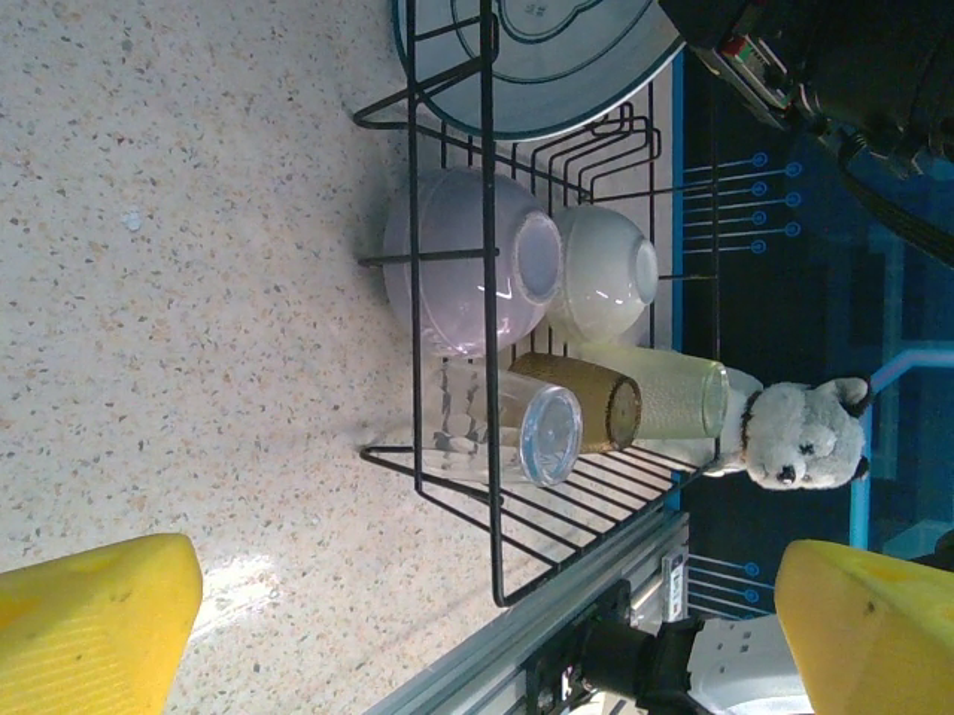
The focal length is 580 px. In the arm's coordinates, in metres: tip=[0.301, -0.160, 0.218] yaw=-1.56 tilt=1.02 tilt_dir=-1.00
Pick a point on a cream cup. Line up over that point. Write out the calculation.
Cream cup: at (604, 271)
Where the gripper would land: (42, 445)
Gap right in the image ≈ 0.321 m
Gap up in the image ≈ 0.096 m
Image right, in the arm's axes = (cos(yaw), sin(yaw)) = (cos(-1.56), sin(-1.56)) = (0.011, -1.000)
Image up, in the arm's axes = (-sin(yaw), cos(yaw)) = (1.000, 0.011)
Move = gap right · image right + gap up · image up = 0.321 · (0.011, -1.000) + 0.096 · (1.000, 0.011) = (0.100, -0.320) m
New position = tip + move = (0.301, -0.160) + (0.100, -0.320) = (0.401, -0.480) m
Length of the move = √(0.100² + (-0.320)²) = 0.335 m
Already lined up (within 0.02 m)? 0.335 ≥ 0.02, so no
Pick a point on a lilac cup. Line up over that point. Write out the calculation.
Lilac cup: at (456, 267)
Where the gripper would land: (42, 445)
Gap right in the image ≈ 0.154 m
Gap up in the image ≈ 0.078 m
Image right, in the arm's axes = (cos(yaw), sin(yaw)) = (cos(-1.56), sin(-1.56)) = (0.011, -1.000)
Image up, in the arm's axes = (-sin(yaw), cos(yaw)) = (1.000, 0.011)
Move = gap right · image right + gap up · image up = 0.154 · (0.011, -1.000) + 0.078 · (1.000, 0.011) = (0.080, -0.153) m
New position = tip + move = (0.301, -0.160) + (0.080, -0.153) = (0.381, -0.313) m
Length of the move = √(0.080² + (-0.153)²) = 0.173 m
Already lined up (within 0.02 m)? 0.173 ≥ 0.02, so no
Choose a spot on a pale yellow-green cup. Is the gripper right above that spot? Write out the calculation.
Pale yellow-green cup: at (671, 395)
Where the gripper would land: (42, 445)
Gap right in the image ≈ 0.363 m
Gap up in the image ≈ 0.004 m
Image right, in the arm's axes = (cos(yaw), sin(yaw)) = (cos(-1.56), sin(-1.56)) = (0.011, -1.000)
Image up, in the arm's axes = (-sin(yaw), cos(yaw)) = (1.000, 0.011)
Move = gap right · image right + gap up · image up = 0.363 · (0.011, -1.000) + 0.004 · (1.000, 0.011) = (0.008, -0.363) m
New position = tip + move = (0.301, -0.160) + (0.008, -0.363) = (0.309, -0.523) m
Length of the move = √(0.008² + (-0.363)²) = 0.363 m
Lined up (within 0.02 m)? 0.363 ≥ 0.02, so no
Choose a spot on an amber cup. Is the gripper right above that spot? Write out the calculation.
Amber cup: at (602, 405)
Where the gripper would land: (42, 445)
Gap right in the image ≈ 0.276 m
Gap up in the image ≈ 0.001 m
Image right, in the arm's axes = (cos(yaw), sin(yaw)) = (cos(-1.56), sin(-1.56)) = (0.011, -1.000)
Image up, in the arm's axes = (-sin(yaw), cos(yaw)) = (1.000, 0.011)
Move = gap right · image right + gap up · image up = 0.276 · (0.011, -1.000) + 0.001 · (1.000, 0.011) = (0.004, -0.276) m
New position = tip + move = (0.301, -0.160) + (0.004, -0.276) = (0.305, -0.436) m
Length of the move = √(0.004² + (-0.276)²) = 0.276 m
Lined up (within 0.02 m)? 0.276 ≥ 0.02, so no
